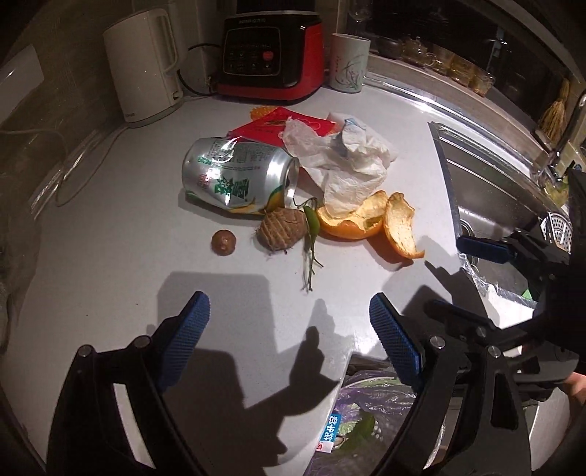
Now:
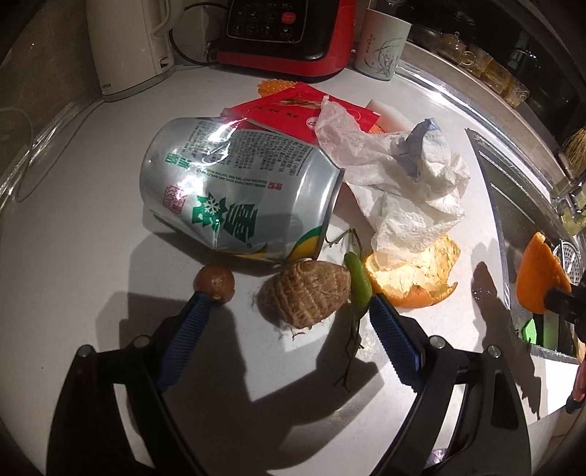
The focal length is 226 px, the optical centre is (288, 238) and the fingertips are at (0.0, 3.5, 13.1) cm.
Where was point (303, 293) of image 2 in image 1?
[276, 222]
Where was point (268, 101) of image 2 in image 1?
[256, 123]
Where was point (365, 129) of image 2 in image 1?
[322, 134]
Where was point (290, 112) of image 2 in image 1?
[269, 129]
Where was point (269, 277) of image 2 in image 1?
[260, 226]
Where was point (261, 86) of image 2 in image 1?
[252, 112]
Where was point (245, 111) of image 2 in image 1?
[241, 132]
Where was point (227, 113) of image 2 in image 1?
[230, 133]
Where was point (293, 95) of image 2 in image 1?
[274, 117]
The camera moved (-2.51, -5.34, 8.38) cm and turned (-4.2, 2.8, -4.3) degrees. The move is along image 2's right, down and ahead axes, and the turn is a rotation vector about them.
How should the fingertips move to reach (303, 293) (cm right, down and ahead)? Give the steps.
Match in image 1: (276, 222)
Lens distortion: small
Without the rotation = (276, 222) rotated by (4.2, -2.8, 4.3) degrees = (267, 204)
Disparity in y = 204 − 293 = -89 px
Pixels from centre = 204 − 238 = -34 px
Depth = (focal length × move down − pixels from centre × move ahead) / disparity = (226 × (-5.34) − (-34) × 8.38) / (-89) = (-1206.84 − (-284.92)) / (-89) = -921.92 / (-89) = 10.4 cm
Right of the camera = (x − centre x) × depth / focal length = (303 − 288) × 10.4 / 226 = 0.7 cm
Down from the camera = (y − centre y) × depth / focal length = (293 − 238) × 10.4 / 226 = 2.5 cm
Offset = (right, down, depth) − fingertips = (0.7, 2.5, 10.4) − (0.0, 3.5, 13.1) = (0.7, -1.0, -2.7) cm
Would closing now pinch that exact spot? maybe
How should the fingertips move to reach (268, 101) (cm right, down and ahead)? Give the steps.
Match in image 1: (256, 123)
Lens distortion: too large to triangulate
Depth ≈ 16.0 cm
Right of the camera ≈ -1.7 cm
Down from the camera ≈ -11.2 cm
Offset = (right, down, depth) − fingertips = (-1.7, -11.2, 16.0) − (0.0, 3.5, 13.1) = (-1.7, -14.7, 2.9) cm
Would closing now pinch that exact spot? no
